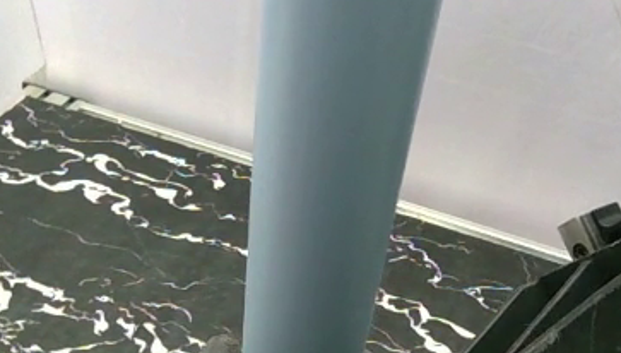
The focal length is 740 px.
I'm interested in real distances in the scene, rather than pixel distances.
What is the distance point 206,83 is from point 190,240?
7.47 inches

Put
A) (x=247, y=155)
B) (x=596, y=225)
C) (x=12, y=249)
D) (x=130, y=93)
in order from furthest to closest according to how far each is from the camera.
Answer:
(x=130, y=93) > (x=247, y=155) > (x=12, y=249) > (x=596, y=225)

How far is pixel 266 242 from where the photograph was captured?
0.308 feet

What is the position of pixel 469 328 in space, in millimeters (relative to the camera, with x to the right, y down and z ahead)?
(122, 116, 558)

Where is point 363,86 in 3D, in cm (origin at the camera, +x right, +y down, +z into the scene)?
(0.6, -0.9, 7.9)

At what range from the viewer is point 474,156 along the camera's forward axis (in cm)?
66.7

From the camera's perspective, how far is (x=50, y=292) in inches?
21.37

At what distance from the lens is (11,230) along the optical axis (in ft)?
1.941

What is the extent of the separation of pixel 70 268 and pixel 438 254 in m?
0.298

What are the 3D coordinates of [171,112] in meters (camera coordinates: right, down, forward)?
(-0.141, -0.064, 0.766)

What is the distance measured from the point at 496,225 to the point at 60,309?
398 millimetres

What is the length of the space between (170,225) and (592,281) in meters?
0.475

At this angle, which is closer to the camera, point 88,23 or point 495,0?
point 495,0

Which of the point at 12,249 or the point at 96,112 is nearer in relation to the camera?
the point at 12,249

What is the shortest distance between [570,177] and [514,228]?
7.4 cm

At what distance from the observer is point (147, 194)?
0.647m

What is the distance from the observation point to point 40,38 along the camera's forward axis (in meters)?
0.778

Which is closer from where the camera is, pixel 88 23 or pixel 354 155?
pixel 354 155

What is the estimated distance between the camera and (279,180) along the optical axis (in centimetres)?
8.8

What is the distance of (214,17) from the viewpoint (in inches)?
27.09

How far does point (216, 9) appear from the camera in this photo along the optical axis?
26.92 inches

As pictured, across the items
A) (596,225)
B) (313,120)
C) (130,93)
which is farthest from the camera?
(130,93)

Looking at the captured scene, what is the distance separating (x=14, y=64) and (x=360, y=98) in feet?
2.430
